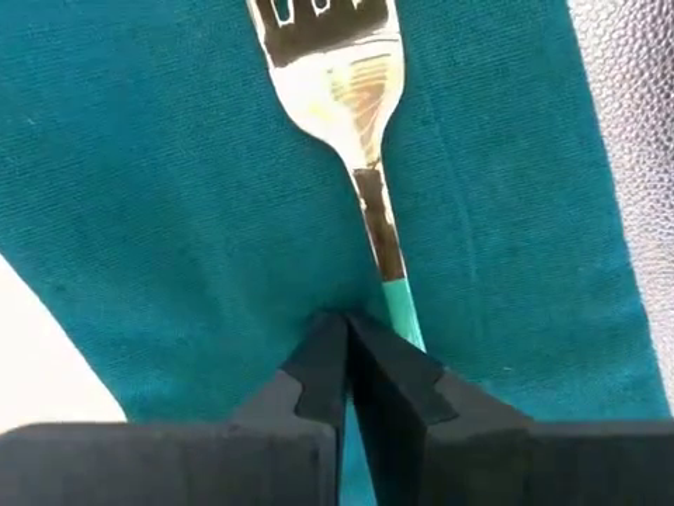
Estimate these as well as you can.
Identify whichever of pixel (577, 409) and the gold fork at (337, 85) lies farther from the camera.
pixel (577, 409)
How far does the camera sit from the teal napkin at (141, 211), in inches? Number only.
3.7
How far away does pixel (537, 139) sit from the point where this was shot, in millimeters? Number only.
92
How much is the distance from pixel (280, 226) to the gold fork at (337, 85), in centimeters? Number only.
3.1
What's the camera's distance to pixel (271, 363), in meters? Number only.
0.106
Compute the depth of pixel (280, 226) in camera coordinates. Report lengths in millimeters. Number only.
96
